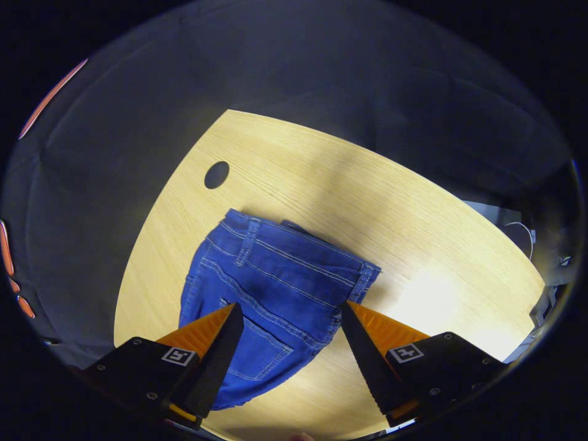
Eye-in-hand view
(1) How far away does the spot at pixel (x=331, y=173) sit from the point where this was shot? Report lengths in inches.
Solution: 9.5 in
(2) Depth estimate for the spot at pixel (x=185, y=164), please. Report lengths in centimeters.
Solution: 36.5 cm
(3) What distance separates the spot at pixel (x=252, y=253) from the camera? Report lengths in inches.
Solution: 8.1 in
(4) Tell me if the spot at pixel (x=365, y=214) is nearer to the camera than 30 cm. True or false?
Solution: true
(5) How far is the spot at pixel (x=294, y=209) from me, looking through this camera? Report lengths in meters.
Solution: 0.244 m
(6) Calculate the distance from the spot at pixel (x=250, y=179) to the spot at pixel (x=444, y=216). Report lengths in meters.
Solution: 0.267 m
